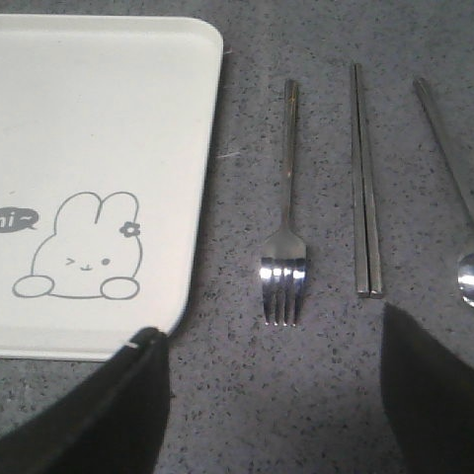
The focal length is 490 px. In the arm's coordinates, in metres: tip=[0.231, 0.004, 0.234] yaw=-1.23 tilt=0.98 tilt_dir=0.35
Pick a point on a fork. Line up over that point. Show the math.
Fork: pixel (283, 252)
Going straight down, the gripper lands at: (286, 459)
Offset right in the picture ≈ 0.002 m
Offset up in the picture ≈ 0.103 m
Picture right, in the arm's axes = (cos(yaw), sin(yaw)) = (cos(-1.23), sin(-1.23)) = (0.334, -0.942)
Picture up, in the arm's axes = (-sin(yaw), cos(yaw)) = (0.942, 0.334)
Move = offset right * picture right + offset up * picture up = 0.002 * (0.334, -0.942) + 0.103 * (0.942, 0.334) = (0.098, 0.033) m
New position = tip + move = (0.231, 0.004) + (0.098, 0.033) = (0.329, 0.037) m
Length of the move = sqrt(0.098^2 + 0.033^2) = 0.103 m
Lined up before moving (within 0.02 m)? 0.103 >= 0.02, so no
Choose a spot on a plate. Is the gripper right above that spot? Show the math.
Plate: pixel (84, 113)
Going straight down, the gripper lands at: (286, 459)
Offset right in the picture ≈ -0.132 m
Offset up in the picture ≈ 0.218 m
Picture right, in the arm's axes = (cos(yaw), sin(yaw)) = (cos(-1.23), sin(-1.23)) = (0.334, -0.942)
Picture up, in the arm's axes = (-sin(yaw), cos(yaw)) = (0.942, 0.334)
Move = offset right * picture right + offset up * picture up = -0.132 * (0.334, -0.942) + 0.218 * (0.942, 0.334) = (0.161, 0.197) m
New position = tip + move = (0.231, 0.004) + (0.161, 0.197) = (0.392, 0.201) m
Length of the move = sqrt(0.161^2 + 0.197^2) = 0.254 m
Lined up (within 0.02 m)? 0.254 >= 0.02, so no
